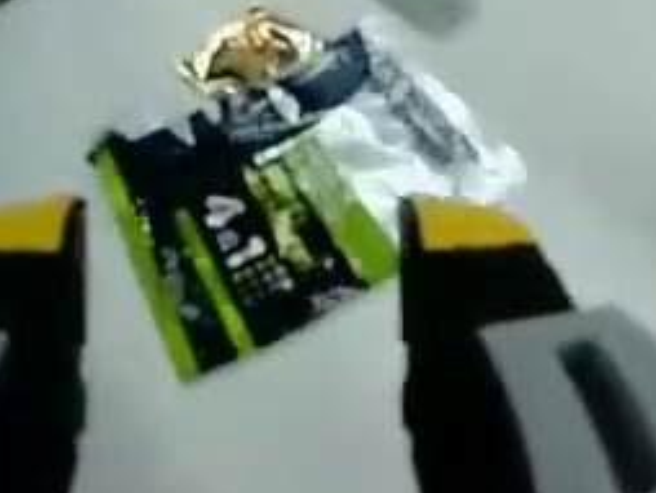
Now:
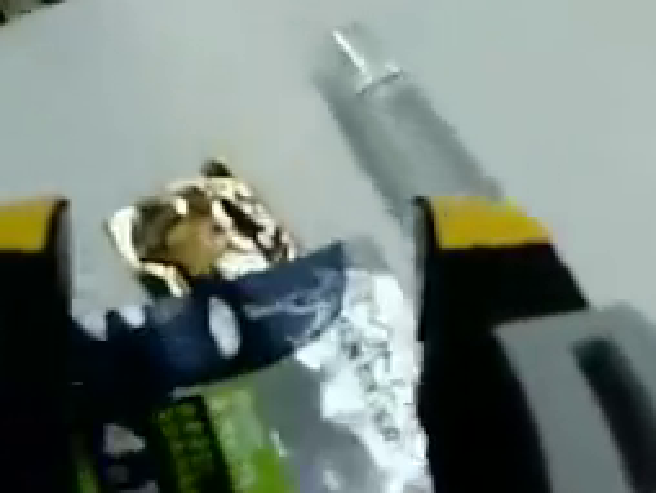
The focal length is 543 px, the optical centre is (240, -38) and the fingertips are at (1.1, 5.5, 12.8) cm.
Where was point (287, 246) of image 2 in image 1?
[319, 46]
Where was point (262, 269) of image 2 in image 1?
[302, 63]
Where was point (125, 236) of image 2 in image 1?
[191, 69]
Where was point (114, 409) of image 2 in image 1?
[213, 182]
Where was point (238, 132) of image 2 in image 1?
out of view
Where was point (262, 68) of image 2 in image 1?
out of view
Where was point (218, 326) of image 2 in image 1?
[279, 105]
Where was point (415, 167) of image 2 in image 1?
out of view
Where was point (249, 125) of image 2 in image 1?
out of view
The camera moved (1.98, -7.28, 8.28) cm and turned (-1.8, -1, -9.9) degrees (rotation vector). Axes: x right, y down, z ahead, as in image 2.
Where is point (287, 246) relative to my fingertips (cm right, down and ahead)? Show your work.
Same point in image 1: (319, 46)
Lens distortion: too large to triangulate
Depth ≈ 19.5 cm
Right of the camera ≈ 1.9 cm
Down from the camera ≈ 11.4 cm
From the fingertips = (right, down, depth) - fingertips = (1.9, 11.4, 19.5) - (1.1, 5.5, 12.8) = (0.8, 5.9, 6.7) cm
Would the fingertips close on that exact spot? no
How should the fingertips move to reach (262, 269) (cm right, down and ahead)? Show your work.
Same point in image 1: (302, 63)
Lens distortion: too large to triangulate
Depth ≈ 18.6 cm
Right of the camera ≈ 0.8 cm
Down from the camera ≈ 11.9 cm
From the fingertips = (right, down, depth) - fingertips = (0.8, 11.9, 18.6) - (1.1, 5.5, 12.8) = (-0.3, 6.4, 5.8) cm
Would the fingertips close on that exact spot? no
